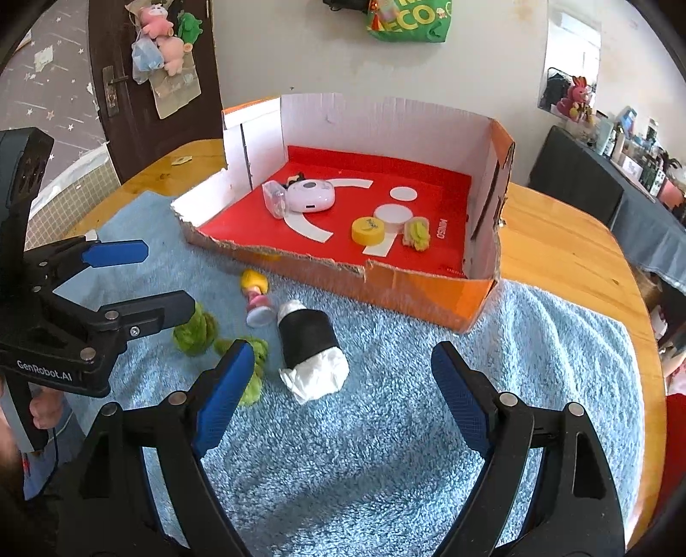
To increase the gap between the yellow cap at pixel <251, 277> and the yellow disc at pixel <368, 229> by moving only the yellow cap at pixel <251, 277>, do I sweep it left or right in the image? left
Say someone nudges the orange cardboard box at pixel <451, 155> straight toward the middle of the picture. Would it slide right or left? left
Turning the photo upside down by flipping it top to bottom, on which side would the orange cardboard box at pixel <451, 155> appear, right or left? right
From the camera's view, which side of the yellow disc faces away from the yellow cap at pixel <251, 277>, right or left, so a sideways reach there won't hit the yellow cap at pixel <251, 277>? right
